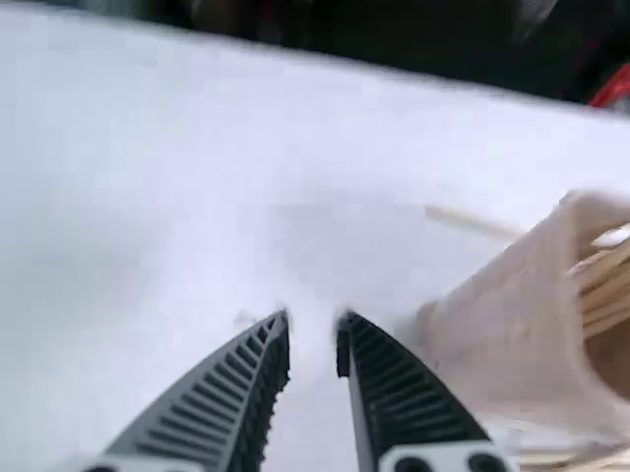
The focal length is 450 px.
Operator: the depth at the point at column 184, row 210 (meters)? Tell me briefly.
Robot: Roughly 0.297 meters from the viewpoint.
Operator: Is the point at column 603, row 31 or is the point at column 78, row 84 the farther one from the camera? Tell me briefly.
Robot: Farther: the point at column 603, row 31
Operator: Quick sanity check: the point at column 366, row 192 more than 0.2 meters out from the camera?
Robot: yep
Operator: Quick one: depth of the point at column 413, row 182 (meters)? Answer in a sentence.
Robot: That's 0.321 meters.
Operator: What's the camera's distance to the point at column 127, row 299 (meters)? Tell me briefly.
Robot: Looks like 0.275 meters.
Operator: camera to the point at column 144, row 211 distance pls
Answer in meters. Tell me briefly.
Robot: Roughly 0.294 meters from the viewpoint.
Operator: How long would a straight line from the point at column 78, row 84 to the point at column 184, row 210 be (meters)? Tell me briefly.
Robot: 0.122 meters
